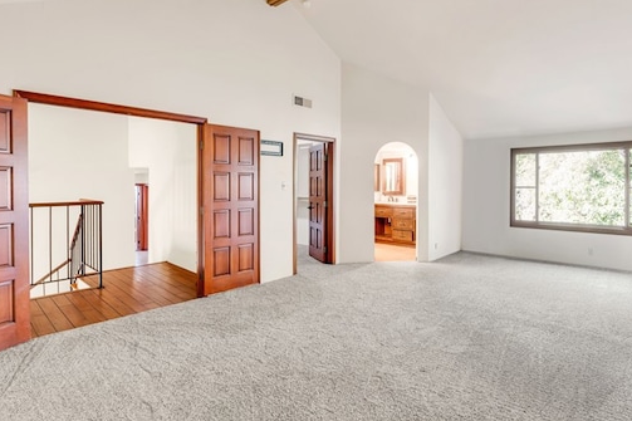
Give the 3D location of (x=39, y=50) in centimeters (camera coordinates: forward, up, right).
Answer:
(320, 136, -233)

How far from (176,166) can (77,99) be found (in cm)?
241

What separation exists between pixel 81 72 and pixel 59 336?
2.35 metres

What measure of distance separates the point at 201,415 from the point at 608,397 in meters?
2.52

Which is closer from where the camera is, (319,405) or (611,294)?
(319,405)

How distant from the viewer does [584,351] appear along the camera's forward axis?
286 centimetres

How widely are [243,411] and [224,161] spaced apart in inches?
117

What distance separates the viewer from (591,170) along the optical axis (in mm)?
5760

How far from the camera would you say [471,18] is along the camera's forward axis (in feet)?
13.1

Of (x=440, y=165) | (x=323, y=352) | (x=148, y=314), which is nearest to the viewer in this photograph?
(x=323, y=352)

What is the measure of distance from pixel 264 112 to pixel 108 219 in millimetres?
3367

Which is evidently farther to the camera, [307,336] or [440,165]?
[440,165]

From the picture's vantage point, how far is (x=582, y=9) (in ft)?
11.0

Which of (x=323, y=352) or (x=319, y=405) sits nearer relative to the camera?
(x=319, y=405)

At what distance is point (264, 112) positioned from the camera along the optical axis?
16.1 feet

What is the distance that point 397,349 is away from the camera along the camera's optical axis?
2.97 meters

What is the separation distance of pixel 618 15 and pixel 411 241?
5.50m

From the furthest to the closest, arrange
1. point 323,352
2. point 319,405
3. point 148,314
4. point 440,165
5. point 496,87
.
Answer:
point 440,165 > point 496,87 > point 148,314 > point 323,352 > point 319,405

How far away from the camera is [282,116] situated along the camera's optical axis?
5149 mm

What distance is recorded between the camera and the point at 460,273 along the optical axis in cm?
544

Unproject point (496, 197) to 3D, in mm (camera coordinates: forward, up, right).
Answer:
(6721, 249, 3505)

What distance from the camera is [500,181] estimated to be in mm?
6646

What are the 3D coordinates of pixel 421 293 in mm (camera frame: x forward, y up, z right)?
(4491, -1023, 1329)
